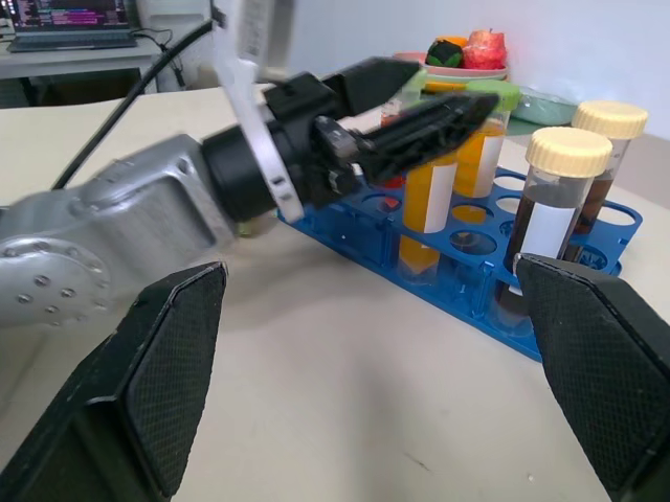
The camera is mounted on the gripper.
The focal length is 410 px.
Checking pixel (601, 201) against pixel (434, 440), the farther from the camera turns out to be pixel (601, 201).
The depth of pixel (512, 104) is 0.244 metres.
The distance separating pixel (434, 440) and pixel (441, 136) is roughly 0.135 metres.
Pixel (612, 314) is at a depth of 0.069 metres.
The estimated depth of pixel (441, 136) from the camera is 0.186 metres.
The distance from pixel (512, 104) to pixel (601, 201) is 0.085 metres.
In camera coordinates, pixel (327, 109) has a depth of 0.192 metres.
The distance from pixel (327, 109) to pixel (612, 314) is 0.152 metres.
